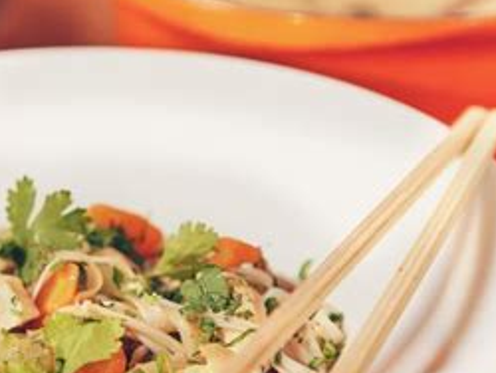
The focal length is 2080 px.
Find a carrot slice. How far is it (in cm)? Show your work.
Location: (129, 229)
Edge pixels: (88, 207), (161, 248)
Apparent size = √((161 − 88)² + (248 − 207)²) = 84 px
True size ≈ 3.0 cm
Depth = focal length × true size ÷ apparent size = 2080 × 3.0 ÷ 84 = 74.3 cm
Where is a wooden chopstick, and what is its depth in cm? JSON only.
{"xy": [379, 318], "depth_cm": 59.5}
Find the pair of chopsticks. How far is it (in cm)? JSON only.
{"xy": [316, 290], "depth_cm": 60.4}
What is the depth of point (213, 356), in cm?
62.9
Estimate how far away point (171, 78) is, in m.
0.78
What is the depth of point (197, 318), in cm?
65.3
